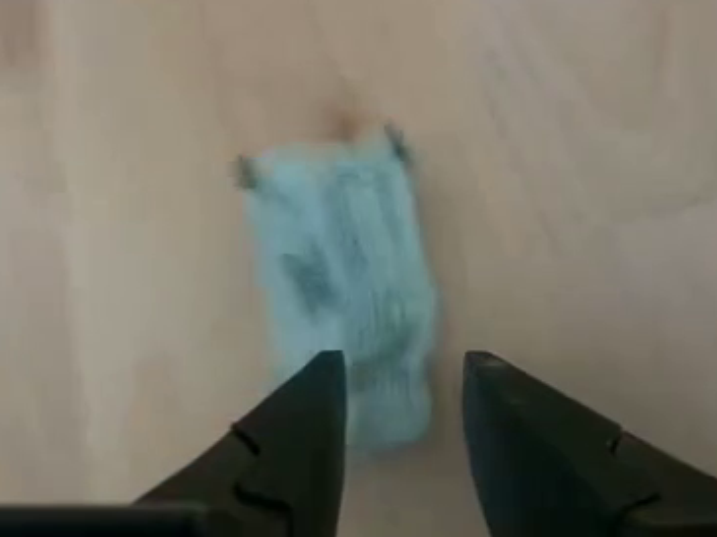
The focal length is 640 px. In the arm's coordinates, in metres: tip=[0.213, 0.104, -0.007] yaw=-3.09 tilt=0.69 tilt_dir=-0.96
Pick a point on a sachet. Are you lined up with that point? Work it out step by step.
Sachet: pixel (341, 284)
Going straight down, the gripper lands at: (408, 374)
Offset right in the image: about -0.012 m
Offset up in the image: about 0.017 m
Image right, in the arm's axes = (cos(yaw), sin(yaw)) = (cos(-3.09), sin(-3.09)) = (-0.999, -0.052)
Image up, in the arm's axes = (-sin(yaw), cos(yaw)) = (0.052, -0.999)
Move = offset right * image right + offset up * image up = -0.012 * (-0.999, -0.052) + 0.017 * (0.052, -0.999) = (0.013, -0.016) m
New position = tip + move = (0.213, 0.104) + (0.013, -0.016) = (0.226, 0.088) m
Length of the move = sqrt(0.013^2 + (-0.016)^2) = 0.021 m
Lined up (within 0.02 m)? 0.021 >= 0.02, so no
